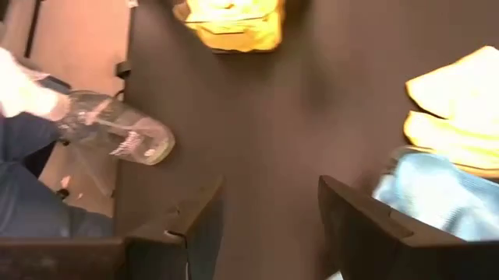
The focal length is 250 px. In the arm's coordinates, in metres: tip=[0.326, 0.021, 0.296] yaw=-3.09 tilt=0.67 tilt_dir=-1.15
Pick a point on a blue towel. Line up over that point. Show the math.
Blue towel: at (437, 194)
Where the gripper would land: (311, 202)
Error right in the picture: about 0.131 m
Error up in the picture: about 0.003 m
Picture right, in the arm's axes = (cos(yaw), sin(yaw)) = (cos(-3.09), sin(-3.09)) = (-0.999, -0.052)
Picture up, in the arm's axes = (-sin(yaw), cos(yaw)) = (0.052, -0.999)
Move = error right * picture right + error up * picture up = 0.131 * (-0.999, -0.052) + 0.003 * (0.052, -0.999) = (-0.131, -0.010) m
Goal = tip + move = (0.326, 0.021) + (-0.131, -0.010) = (0.195, 0.011) m
Distance to move = sqrt((-0.131)^2 + (-0.010)^2) = 0.131 m
Lined up already (within 0.02 m)? 0.131 >= 0.02, so no
